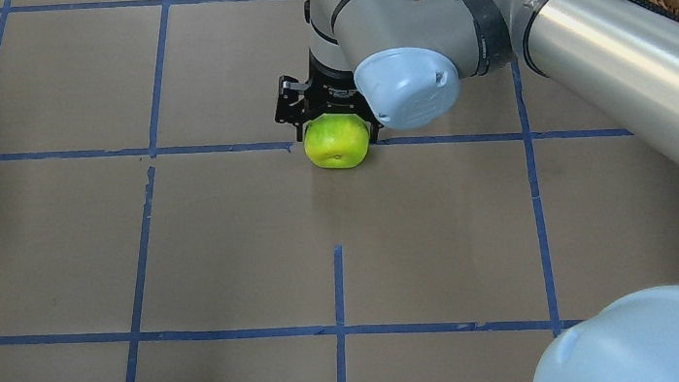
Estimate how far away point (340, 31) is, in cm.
58.2
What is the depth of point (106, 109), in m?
0.926
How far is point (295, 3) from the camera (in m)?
0.982
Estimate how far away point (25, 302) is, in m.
0.818
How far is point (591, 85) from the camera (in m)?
0.462
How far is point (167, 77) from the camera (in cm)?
94.2
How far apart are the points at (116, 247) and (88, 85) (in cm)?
24.5
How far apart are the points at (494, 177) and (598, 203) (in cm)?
12.7
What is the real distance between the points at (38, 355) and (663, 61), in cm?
72.2
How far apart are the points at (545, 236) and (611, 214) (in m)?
0.087
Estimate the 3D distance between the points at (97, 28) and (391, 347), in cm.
61.0
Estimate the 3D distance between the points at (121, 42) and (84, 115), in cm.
12.3
